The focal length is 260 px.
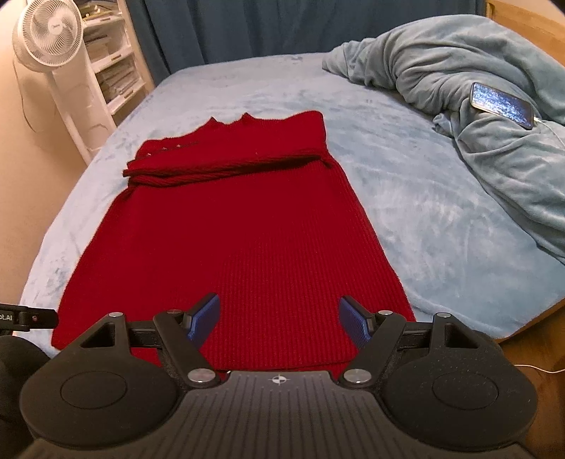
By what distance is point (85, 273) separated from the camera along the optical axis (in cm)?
33.6

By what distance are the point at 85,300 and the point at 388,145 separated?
2.119ft

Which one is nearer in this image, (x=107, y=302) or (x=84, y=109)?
(x=107, y=302)

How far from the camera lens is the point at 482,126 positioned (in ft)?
1.326

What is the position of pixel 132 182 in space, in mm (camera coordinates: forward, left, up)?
(484, 323, 116)

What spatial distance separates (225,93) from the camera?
83.3 centimetres

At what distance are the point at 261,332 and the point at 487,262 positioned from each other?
1.159ft

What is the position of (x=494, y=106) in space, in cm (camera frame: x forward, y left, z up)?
(37.8, -44.8, 27.9)

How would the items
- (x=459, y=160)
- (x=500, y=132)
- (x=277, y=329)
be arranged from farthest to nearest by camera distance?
(x=459, y=160) → (x=500, y=132) → (x=277, y=329)

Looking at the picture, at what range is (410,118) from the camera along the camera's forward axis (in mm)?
622

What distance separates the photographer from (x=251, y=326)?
29.5 centimetres

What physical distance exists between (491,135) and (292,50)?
47.61 inches

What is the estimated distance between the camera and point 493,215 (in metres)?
0.376

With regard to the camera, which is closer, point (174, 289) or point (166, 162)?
point (174, 289)

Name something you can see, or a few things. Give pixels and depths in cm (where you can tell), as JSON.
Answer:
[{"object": "white fan", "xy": [46, 38]}, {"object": "phone", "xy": [501, 104]}, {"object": "bunched blue blanket", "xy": [476, 117], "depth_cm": 42.0}]

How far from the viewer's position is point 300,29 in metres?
1.091

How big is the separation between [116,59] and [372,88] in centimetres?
121.1

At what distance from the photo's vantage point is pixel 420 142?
21.14 inches
